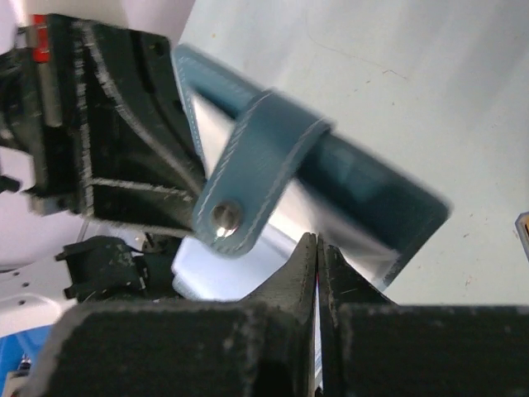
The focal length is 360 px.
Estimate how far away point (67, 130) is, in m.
0.179
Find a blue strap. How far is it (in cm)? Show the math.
Location: (278, 131)
Edge pixels: (205, 242), (295, 105)
Span in pixels = √((295 - 205)² + (242 - 105)²) = 164 px
Actual span ≈ 4.9 cm
Distance from the camera = focal length × actual span / span in pixels = 360 × 4.9 / 164 = 10.8 cm
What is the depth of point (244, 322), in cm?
3.3
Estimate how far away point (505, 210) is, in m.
0.287
